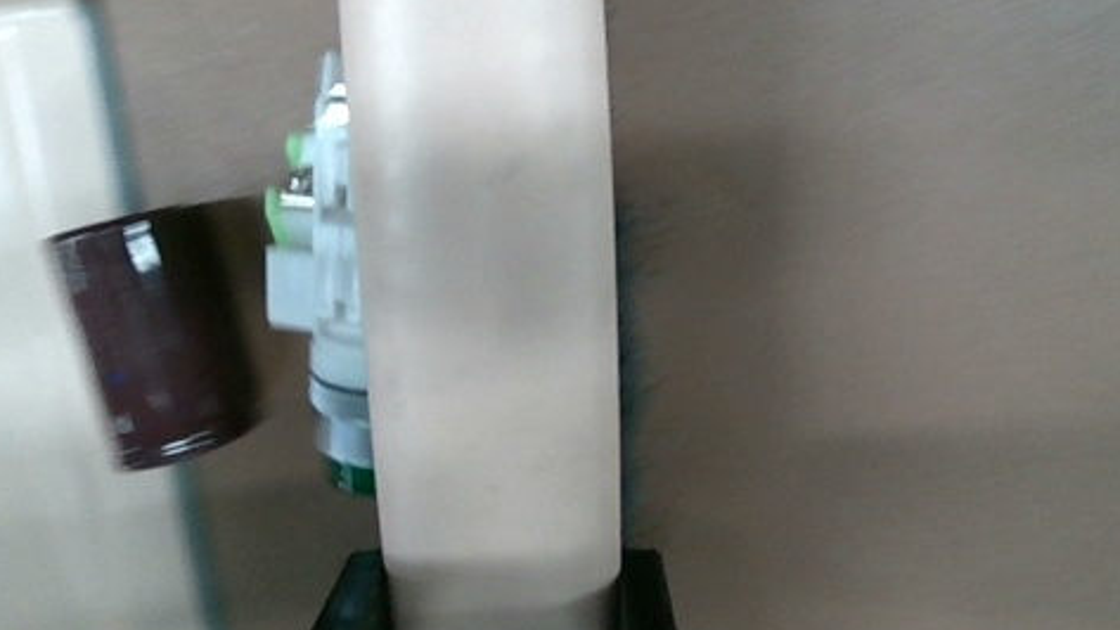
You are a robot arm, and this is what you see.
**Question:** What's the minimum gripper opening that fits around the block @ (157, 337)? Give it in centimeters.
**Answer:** It's about 2.9 centimeters across.

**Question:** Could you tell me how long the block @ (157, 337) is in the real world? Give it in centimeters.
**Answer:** I'd say 5.0 centimeters.

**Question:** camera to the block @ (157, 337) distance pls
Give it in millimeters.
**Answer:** 178 millimeters, roughly.

